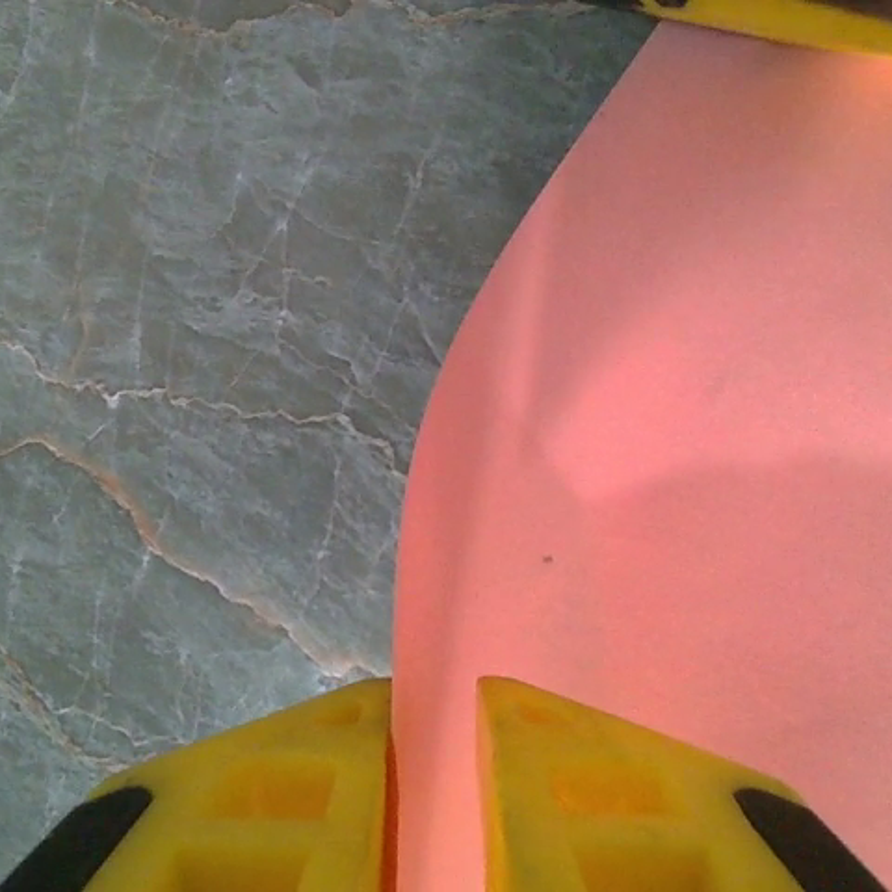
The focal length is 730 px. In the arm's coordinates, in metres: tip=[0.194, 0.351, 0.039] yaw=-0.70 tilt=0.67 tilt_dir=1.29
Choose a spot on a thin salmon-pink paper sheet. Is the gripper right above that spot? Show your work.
Thin salmon-pink paper sheet: pixel (718, 497)
Where the gripper would land: (485, 682)
Offset right in the picture ≈ 0.036 m
Offset up in the picture ≈ 0.028 m
Picture right, in the arm's axes = (cos(yaw), sin(yaw)) = (cos(-0.70), sin(-0.70)) = (0.765, -0.644)
Picture up, in the arm's axes = (-sin(yaw), cos(yaw)) = (0.644, 0.765)
Move = offset right × picture right + offset up × picture up = 0.036 × (0.765, -0.644) + 0.028 × (0.644, 0.765) = (0.046, -0.002) m
Target = tip + move = (0.194, 0.351) + (0.046, -0.002) = (0.240, 0.349) m
Length of the move = √(0.046² + (-0.002)²) = 0.046 m
Lined up (within 0.02 m)? 0.046 ≥ 0.02, so no
